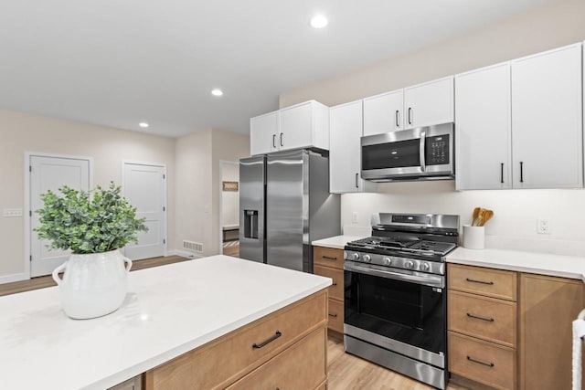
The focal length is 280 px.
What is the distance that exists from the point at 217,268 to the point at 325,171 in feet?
5.73

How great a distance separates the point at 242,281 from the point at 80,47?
111 inches

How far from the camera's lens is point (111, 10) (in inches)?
84.5

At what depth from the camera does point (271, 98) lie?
4055mm

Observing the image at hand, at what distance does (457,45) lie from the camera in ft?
8.32

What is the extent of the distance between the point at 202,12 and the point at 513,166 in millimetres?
2572

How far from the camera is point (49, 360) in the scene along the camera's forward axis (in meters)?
0.71

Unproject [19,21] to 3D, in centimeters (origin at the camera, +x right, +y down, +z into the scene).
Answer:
(-219, -139, 227)

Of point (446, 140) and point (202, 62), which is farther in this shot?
point (202, 62)

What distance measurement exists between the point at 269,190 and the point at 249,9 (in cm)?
164

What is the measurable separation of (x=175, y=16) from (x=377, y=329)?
2950 millimetres

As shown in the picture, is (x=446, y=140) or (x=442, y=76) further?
(x=442, y=76)

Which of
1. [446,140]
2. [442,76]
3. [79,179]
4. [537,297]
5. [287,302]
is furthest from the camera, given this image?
[79,179]

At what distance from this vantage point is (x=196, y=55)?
2838 mm

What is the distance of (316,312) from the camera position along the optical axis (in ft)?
4.39

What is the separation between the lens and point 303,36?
8.27 feet

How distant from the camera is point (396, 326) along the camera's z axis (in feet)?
7.10

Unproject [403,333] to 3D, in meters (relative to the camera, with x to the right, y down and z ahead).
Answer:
(0.84, 1.05, 2.13)

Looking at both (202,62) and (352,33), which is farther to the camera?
(202,62)

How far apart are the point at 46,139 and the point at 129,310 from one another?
5405 millimetres

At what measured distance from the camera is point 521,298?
175 cm

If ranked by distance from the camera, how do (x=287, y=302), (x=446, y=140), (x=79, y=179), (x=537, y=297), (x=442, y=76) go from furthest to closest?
(x=79, y=179)
(x=442, y=76)
(x=446, y=140)
(x=537, y=297)
(x=287, y=302)

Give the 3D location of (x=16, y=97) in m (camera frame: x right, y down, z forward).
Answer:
(-3.79, -1.34, 3.89)
